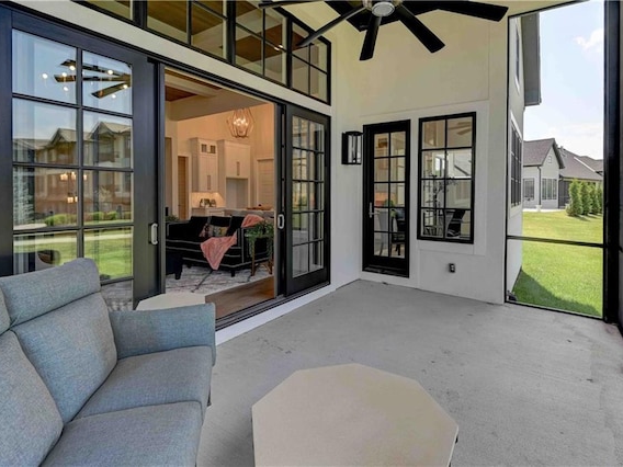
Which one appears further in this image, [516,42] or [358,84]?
[358,84]

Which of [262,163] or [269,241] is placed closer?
[269,241]

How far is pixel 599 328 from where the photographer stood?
3.62 meters

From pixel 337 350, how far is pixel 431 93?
3.75m

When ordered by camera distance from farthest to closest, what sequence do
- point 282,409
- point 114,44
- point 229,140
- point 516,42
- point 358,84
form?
point 229,140 → point 358,84 → point 516,42 → point 114,44 → point 282,409

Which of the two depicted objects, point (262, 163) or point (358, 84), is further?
point (262, 163)

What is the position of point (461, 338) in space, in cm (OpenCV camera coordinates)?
(142, 99, 337)

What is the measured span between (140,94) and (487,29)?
13.7 feet

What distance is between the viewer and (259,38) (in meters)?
3.74

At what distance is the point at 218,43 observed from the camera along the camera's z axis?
3.30 m

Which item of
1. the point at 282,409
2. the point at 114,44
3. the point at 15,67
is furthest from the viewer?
the point at 114,44

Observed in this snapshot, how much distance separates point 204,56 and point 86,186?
153 centimetres

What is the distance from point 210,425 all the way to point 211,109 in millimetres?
7576

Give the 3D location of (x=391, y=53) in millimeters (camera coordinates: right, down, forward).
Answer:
(1168, -2645, 5209)

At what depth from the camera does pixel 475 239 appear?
467 centimetres

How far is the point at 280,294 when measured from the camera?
420 centimetres

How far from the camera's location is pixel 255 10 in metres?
3.72

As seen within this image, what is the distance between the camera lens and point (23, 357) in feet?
4.32

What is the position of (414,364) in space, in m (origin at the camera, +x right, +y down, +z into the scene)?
(0.82, 1.04, 2.83)

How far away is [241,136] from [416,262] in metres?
6.08

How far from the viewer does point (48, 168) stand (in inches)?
88.3

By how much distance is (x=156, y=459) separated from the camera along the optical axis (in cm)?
117

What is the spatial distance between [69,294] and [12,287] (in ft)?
0.94
